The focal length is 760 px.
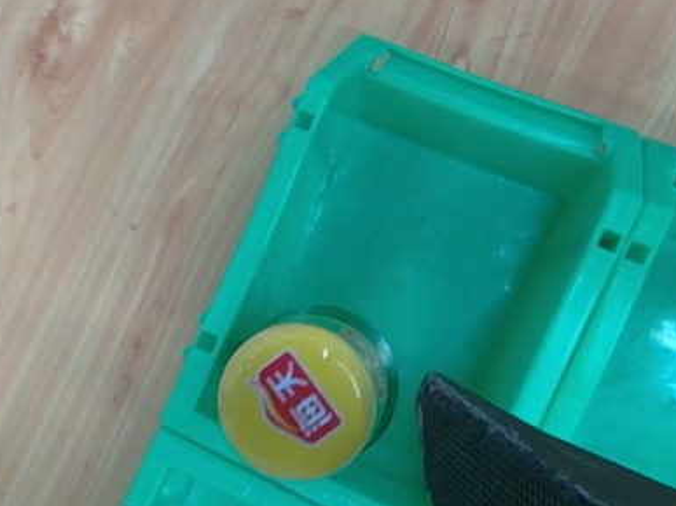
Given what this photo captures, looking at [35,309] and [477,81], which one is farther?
[35,309]

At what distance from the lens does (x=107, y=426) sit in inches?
13.64

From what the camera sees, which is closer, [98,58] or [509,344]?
[509,344]

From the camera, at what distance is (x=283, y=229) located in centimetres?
29.5

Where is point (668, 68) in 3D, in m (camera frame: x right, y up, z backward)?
(0.140, 0.079, -0.363)

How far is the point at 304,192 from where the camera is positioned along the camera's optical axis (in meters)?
0.313

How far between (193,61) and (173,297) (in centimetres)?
11.6

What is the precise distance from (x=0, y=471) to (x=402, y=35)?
0.938 ft

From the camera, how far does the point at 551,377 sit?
26.8 cm

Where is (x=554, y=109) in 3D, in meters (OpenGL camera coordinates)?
(0.084, 0.057, -0.326)

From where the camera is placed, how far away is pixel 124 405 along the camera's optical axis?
0.348 metres

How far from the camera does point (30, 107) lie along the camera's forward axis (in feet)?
1.208

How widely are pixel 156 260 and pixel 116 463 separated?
0.326 feet

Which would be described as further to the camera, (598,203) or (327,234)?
(327,234)

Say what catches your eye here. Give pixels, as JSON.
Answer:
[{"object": "yellow cap", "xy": [303, 400]}]

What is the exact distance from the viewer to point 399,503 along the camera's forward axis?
0.895ft

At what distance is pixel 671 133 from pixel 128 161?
245 mm

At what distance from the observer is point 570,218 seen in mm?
324
